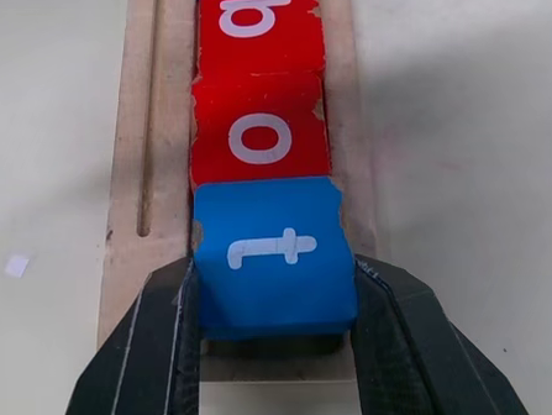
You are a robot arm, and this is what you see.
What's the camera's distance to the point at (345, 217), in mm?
Around 112 millimetres

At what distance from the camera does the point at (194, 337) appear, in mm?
Around 80 millimetres

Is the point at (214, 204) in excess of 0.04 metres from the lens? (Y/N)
Y

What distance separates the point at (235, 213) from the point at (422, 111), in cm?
Around 6.0 centimetres

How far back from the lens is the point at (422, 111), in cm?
Around 12.8 centimetres

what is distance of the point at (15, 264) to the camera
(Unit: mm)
Around 108 millimetres

